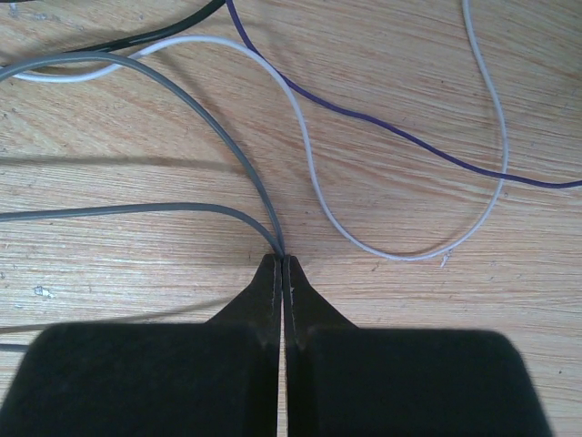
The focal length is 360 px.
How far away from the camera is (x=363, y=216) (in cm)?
15.3

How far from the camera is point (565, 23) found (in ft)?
0.452

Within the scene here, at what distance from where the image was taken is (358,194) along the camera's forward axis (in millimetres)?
149

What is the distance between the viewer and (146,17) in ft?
0.364

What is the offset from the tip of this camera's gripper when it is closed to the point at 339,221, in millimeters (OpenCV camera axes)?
(25, -18, 3)

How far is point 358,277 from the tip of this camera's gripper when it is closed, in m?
0.040

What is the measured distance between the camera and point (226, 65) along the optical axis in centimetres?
12.1

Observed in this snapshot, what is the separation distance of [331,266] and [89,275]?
0.326 feet

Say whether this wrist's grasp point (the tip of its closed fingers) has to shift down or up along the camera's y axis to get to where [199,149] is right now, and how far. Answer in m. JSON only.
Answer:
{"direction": "up", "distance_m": 0.044}

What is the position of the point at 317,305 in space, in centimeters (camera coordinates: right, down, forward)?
(0.6, 2.2, 9.2)

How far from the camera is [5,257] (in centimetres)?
13.0

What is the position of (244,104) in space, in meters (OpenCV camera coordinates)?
(-0.017, -0.041, 0.127)

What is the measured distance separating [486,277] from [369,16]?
0.136m

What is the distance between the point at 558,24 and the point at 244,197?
13.9cm

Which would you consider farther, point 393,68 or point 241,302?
point 393,68

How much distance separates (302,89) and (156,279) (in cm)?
9.4

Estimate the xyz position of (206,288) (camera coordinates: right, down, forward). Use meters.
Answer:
(-0.037, 0.029, 0.152)

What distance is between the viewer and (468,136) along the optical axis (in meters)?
0.148

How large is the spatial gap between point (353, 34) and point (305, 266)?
0.093 meters

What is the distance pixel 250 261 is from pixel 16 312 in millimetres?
94

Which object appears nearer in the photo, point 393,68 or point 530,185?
point 393,68

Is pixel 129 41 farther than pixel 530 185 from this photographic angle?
No

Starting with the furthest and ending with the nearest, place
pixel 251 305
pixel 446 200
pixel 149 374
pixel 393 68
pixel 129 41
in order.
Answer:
1. pixel 446 200
2. pixel 393 68
3. pixel 129 41
4. pixel 251 305
5. pixel 149 374

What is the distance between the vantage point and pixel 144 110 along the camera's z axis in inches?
4.76

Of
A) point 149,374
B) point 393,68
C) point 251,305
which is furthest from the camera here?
point 393,68

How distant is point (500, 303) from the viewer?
7.50 inches

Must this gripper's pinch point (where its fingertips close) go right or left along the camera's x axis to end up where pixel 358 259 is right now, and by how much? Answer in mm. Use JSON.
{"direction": "right", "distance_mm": 35}
